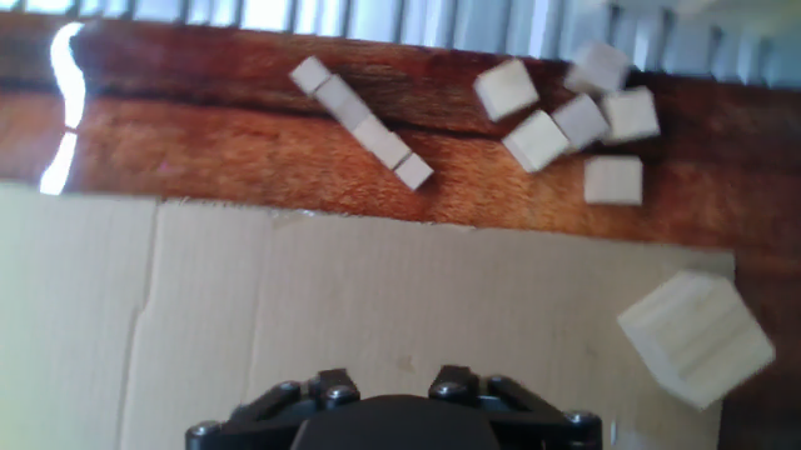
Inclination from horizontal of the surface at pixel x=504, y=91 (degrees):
8
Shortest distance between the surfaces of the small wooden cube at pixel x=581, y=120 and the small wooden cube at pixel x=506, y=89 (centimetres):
1.6
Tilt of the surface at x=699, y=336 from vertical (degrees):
82
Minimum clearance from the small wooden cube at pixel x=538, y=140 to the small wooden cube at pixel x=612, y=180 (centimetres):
2.1
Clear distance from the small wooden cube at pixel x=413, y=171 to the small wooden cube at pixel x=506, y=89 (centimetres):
5.7
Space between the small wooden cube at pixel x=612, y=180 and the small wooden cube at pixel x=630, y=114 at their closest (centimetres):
0.9
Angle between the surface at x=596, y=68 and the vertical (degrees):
88
